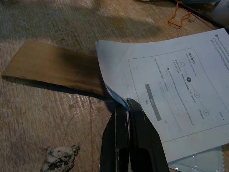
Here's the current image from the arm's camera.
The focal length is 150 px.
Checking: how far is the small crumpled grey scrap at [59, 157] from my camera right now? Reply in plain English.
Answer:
The picture puts the small crumpled grey scrap at [59, 157] at a depth of 0.090 m.
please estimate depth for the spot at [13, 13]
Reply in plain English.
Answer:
The depth of the spot at [13, 13] is 0.152 m.
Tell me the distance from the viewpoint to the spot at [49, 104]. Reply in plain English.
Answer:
Looking through the camera, the spot at [49, 104] is about 0.108 m away.
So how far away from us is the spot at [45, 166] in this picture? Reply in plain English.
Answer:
The range from the camera to the spot at [45, 166] is 0.086 m.
